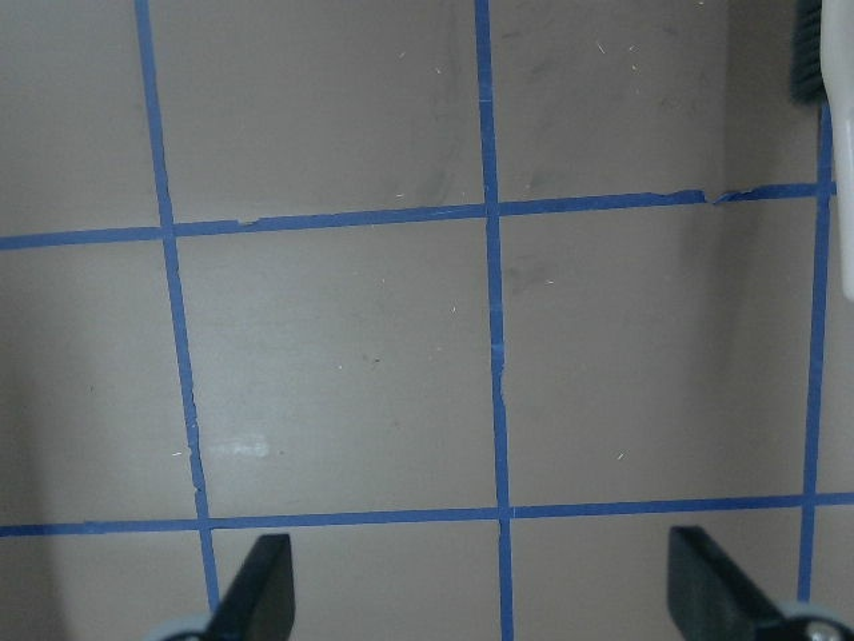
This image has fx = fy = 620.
The gripper-frame move from the fingertips to the brush handle is 238 mm to the right, 187 mm up and 246 mm forward.
